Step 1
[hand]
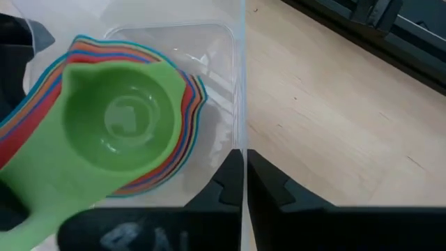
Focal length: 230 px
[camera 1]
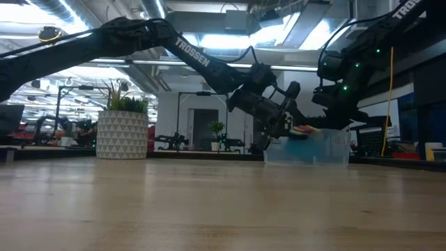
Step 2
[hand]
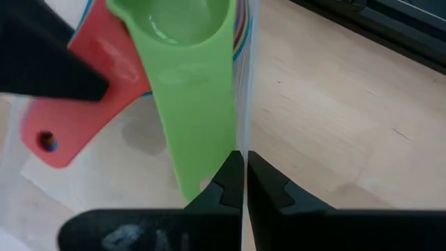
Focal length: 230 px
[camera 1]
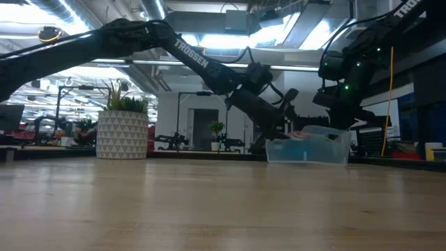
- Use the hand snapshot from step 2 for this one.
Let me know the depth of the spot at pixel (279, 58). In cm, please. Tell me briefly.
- About 17.1 centimetres from the camera.
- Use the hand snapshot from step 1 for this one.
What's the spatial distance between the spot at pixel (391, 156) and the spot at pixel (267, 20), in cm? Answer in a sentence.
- I get 13.7 centimetres.
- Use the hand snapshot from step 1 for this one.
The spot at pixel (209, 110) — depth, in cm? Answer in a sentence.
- It's about 15.0 centimetres away.
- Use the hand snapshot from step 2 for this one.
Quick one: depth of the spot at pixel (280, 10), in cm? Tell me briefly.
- Approximately 17.2 centimetres.
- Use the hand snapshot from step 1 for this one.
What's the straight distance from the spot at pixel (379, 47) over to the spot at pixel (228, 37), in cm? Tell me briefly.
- Straight line: 10.6 centimetres.
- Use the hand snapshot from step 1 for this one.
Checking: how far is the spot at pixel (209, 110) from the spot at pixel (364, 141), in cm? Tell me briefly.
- 11.5 centimetres or so.
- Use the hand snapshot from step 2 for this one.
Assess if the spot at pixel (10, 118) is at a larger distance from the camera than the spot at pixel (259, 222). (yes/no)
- Yes.
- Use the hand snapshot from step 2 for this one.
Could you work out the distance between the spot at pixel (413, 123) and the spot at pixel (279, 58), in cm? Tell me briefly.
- Roughly 10.5 centimetres.
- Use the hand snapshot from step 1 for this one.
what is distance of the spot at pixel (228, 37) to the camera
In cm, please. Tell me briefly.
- Approximately 15.6 centimetres.
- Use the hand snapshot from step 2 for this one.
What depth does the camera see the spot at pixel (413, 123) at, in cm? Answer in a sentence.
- It's roughly 16.0 centimetres from the lens.
